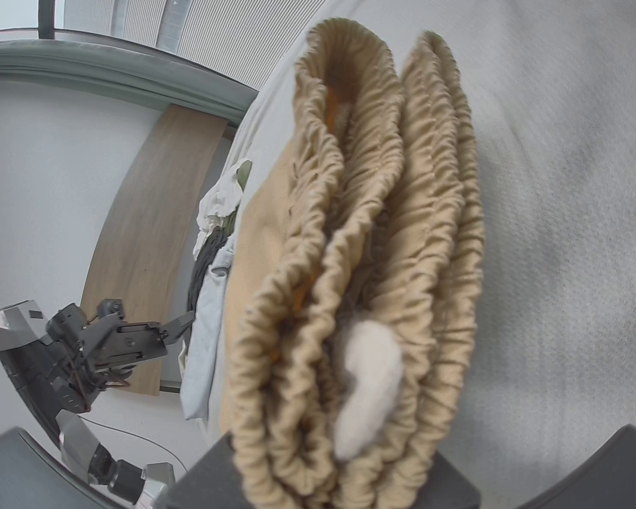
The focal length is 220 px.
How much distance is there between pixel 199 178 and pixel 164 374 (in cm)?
94.7

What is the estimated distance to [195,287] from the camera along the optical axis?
0.470m

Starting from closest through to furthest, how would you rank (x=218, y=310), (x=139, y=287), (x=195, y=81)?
1. (x=218, y=310)
2. (x=139, y=287)
3. (x=195, y=81)

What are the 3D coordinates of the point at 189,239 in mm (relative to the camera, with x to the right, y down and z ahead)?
(-607, -73, 956)

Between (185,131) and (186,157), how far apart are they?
19.0 cm

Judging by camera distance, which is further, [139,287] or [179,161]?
[179,161]

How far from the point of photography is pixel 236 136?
108.9cm

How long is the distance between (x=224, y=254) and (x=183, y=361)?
1.893 ft

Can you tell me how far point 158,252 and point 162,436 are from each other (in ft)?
2.551

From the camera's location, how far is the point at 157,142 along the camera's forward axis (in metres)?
0.956

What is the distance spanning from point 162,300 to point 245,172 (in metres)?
0.722

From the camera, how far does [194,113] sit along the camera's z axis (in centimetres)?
110.2

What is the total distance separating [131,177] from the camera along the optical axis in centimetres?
85.3

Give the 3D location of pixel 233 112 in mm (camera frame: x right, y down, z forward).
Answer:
(-505, -848, 1138)

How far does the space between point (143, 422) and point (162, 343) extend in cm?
78.1

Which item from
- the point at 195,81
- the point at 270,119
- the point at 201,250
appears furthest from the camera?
the point at 195,81

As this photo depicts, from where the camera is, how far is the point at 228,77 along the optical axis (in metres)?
0.993

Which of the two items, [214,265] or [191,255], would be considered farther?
[191,255]

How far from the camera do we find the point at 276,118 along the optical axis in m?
0.388

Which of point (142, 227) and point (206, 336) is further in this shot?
point (142, 227)

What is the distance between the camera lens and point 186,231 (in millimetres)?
944

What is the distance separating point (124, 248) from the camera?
77.8 centimetres

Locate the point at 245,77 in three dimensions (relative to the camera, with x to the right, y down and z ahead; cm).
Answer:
(-41.8, -100.7, 102.4)
